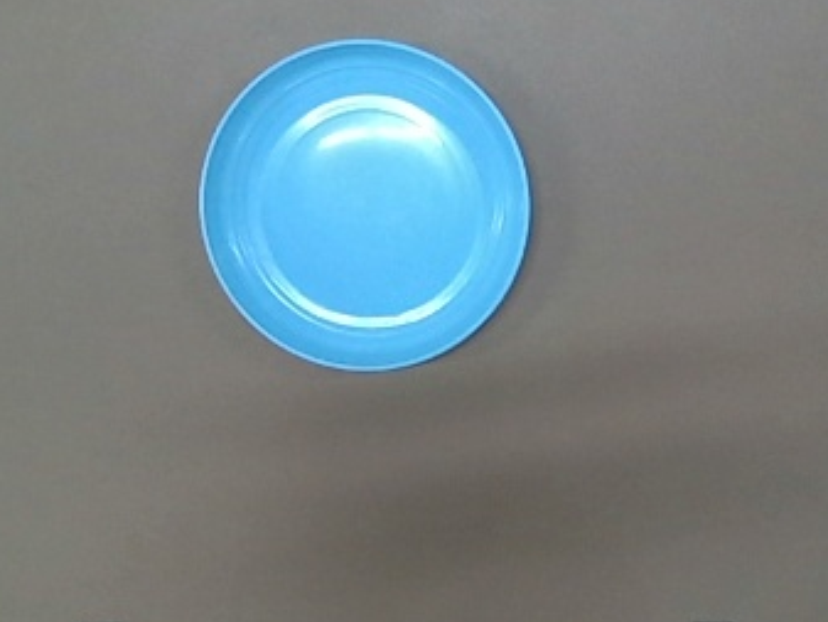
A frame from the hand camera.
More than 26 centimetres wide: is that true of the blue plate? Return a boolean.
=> False
